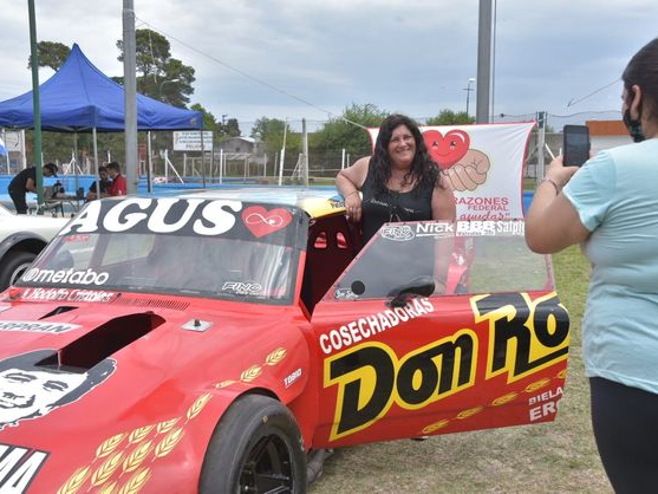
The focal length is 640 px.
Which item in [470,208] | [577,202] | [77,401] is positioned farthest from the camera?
[470,208]

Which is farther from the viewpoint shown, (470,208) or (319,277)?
(470,208)

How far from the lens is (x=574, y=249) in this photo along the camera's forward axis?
12.0m

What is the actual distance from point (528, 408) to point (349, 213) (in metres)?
1.54

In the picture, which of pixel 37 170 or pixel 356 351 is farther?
pixel 37 170

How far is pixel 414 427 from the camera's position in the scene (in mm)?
3063

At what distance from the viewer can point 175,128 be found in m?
14.1

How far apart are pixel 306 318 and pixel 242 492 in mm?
942

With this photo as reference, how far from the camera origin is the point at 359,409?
2985 millimetres

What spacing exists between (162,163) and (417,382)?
1050 inches

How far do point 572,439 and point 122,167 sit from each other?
1079 inches

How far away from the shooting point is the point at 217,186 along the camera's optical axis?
22043 millimetres

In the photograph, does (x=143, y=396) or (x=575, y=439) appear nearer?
(x=143, y=396)

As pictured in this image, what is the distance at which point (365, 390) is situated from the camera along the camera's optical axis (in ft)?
9.74

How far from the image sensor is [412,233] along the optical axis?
3.26 meters

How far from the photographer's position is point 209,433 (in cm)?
213

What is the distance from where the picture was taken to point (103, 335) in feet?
9.22

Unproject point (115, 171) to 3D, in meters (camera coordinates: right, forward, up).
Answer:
(-4.48, 13.34, 1.57)

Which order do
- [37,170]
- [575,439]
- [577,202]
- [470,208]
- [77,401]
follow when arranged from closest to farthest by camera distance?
1. [577,202]
2. [77,401]
3. [575,439]
4. [470,208]
5. [37,170]

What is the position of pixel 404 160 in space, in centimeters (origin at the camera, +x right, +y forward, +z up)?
(47, 396, 54)

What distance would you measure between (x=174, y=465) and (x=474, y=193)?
7616 millimetres

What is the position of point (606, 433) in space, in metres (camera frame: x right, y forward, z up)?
(0.70, 1.63, -0.47)

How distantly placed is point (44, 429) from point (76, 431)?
0.32 feet
